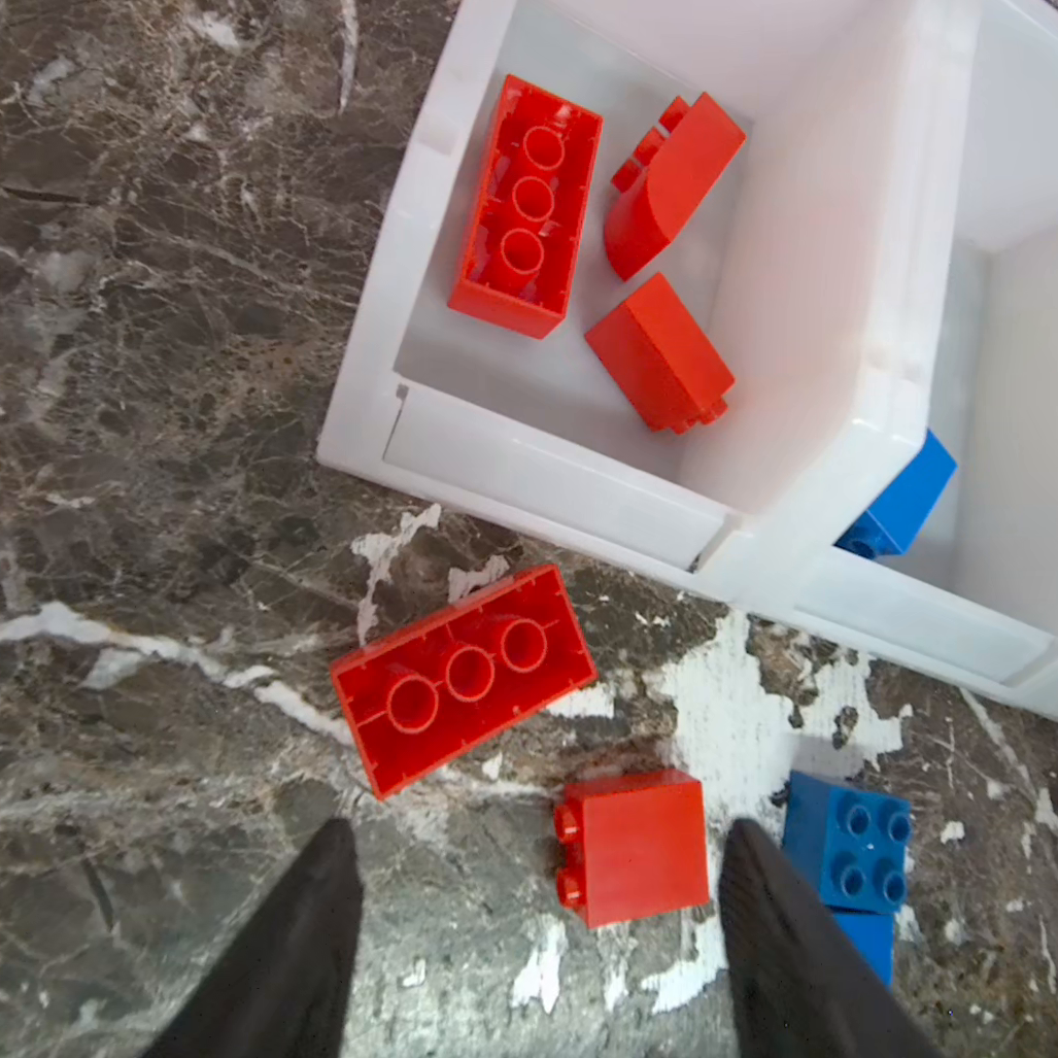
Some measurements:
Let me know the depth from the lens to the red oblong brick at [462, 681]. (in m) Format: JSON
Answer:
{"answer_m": 0.183}
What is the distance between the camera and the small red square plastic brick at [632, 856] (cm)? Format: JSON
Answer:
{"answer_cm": 19.5}
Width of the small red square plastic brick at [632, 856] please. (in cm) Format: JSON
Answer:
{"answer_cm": 4.2}
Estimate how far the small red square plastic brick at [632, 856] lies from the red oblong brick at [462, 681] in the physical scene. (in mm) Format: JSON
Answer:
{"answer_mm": 69}
